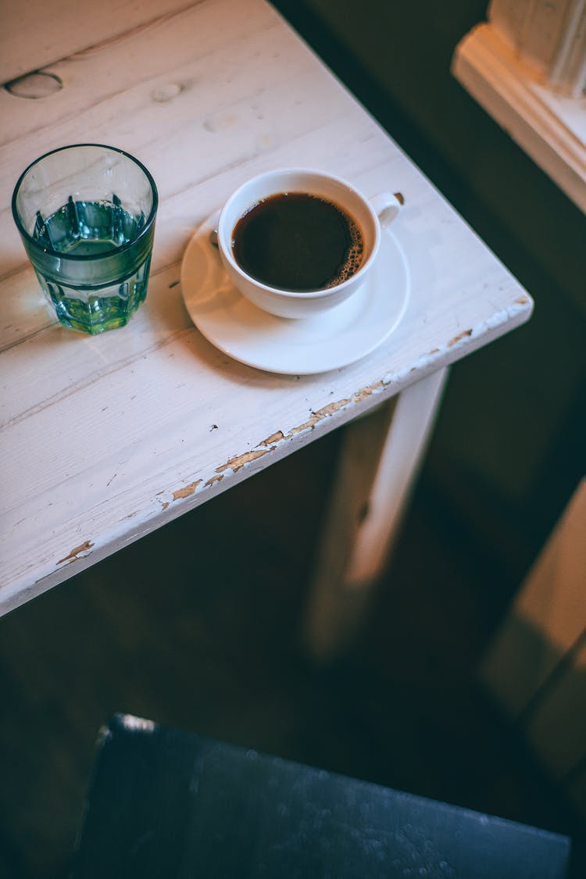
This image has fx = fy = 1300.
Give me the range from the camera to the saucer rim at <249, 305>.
86.0 centimeters

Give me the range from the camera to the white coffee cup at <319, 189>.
86.9 centimeters

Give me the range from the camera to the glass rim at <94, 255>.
79.5 centimeters

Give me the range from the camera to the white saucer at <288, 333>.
84.9 centimeters

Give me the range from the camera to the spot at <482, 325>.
86.3 centimeters

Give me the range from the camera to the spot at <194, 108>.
94.5 centimeters

